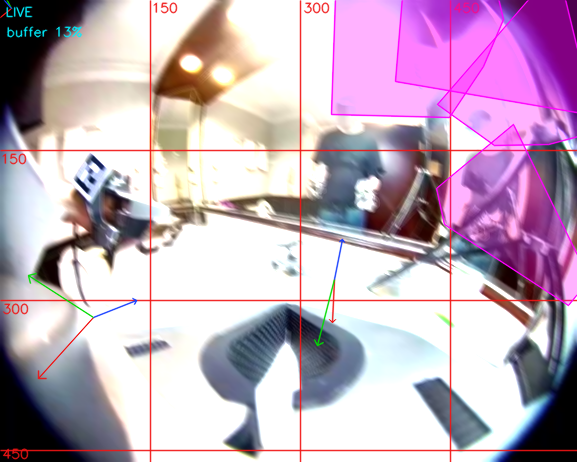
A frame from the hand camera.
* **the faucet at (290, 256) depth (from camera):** 40.4 cm
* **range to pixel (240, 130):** 141.4 cm
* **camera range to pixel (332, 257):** 46.6 cm
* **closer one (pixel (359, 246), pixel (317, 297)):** pixel (317, 297)
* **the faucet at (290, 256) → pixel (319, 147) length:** 101.1 cm
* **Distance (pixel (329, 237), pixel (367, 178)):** 75.3 cm
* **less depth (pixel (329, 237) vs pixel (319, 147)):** pixel (329, 237)
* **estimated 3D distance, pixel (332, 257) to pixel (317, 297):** 16.8 cm
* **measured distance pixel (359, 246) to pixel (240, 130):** 187.7 cm
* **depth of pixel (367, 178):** 88.7 cm
